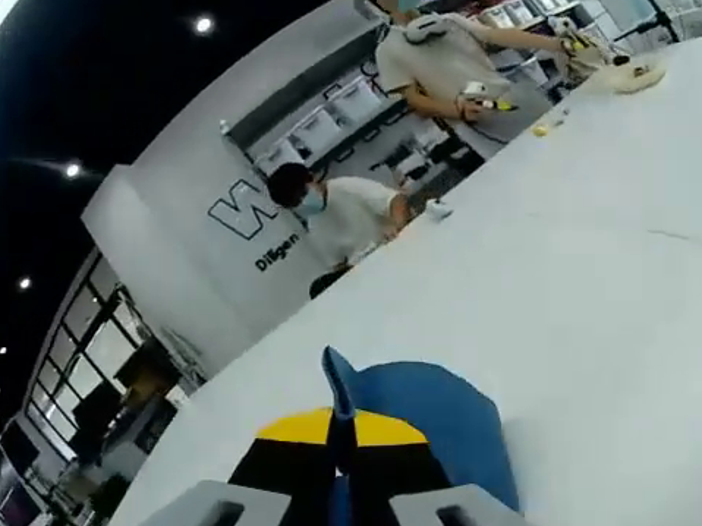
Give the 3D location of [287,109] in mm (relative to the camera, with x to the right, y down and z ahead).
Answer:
(-515, -1311, 2365)

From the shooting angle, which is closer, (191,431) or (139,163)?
(191,431)

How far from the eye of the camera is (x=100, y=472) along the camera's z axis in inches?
59.66

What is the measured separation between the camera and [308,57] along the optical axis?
241.3 cm

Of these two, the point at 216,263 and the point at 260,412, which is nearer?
the point at 260,412

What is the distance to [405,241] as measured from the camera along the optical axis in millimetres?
867

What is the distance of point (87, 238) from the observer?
9.306 ft

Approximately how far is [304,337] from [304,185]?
79.8 centimetres

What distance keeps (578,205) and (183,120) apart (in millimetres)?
3079

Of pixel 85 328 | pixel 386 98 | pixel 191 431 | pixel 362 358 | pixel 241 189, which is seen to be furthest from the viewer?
pixel 85 328

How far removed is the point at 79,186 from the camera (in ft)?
7.254

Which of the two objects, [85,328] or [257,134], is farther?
[85,328]

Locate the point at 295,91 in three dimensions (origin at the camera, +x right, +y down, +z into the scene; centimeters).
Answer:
(-40.8, -132.4, 210.1)

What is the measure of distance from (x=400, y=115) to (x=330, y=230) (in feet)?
5.369

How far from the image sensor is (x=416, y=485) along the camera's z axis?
65 mm

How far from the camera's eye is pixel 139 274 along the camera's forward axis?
2399 mm

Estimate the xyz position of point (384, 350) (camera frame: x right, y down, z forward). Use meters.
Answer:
(0.050, 0.128, 0.439)

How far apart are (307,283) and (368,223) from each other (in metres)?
1.463

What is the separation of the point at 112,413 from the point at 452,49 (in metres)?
3.775

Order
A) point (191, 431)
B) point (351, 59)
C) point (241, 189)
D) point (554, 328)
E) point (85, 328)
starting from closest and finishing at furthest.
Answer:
point (554, 328)
point (191, 431)
point (351, 59)
point (241, 189)
point (85, 328)

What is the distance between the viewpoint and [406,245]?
32.17 inches

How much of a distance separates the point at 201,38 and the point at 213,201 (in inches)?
63.24

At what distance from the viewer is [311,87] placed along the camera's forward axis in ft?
7.395
